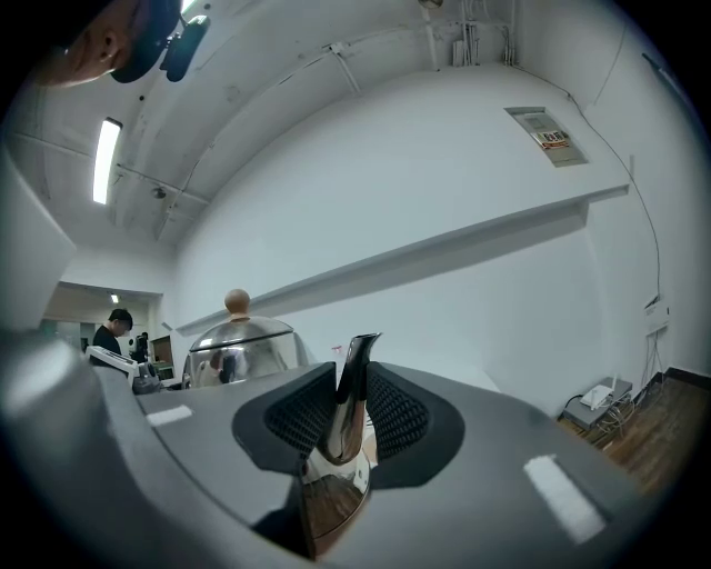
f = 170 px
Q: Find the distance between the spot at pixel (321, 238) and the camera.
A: 89.4 cm
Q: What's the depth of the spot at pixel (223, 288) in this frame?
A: 124.1 cm
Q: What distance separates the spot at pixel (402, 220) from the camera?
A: 73.8 cm
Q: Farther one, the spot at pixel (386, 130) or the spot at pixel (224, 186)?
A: the spot at pixel (224, 186)
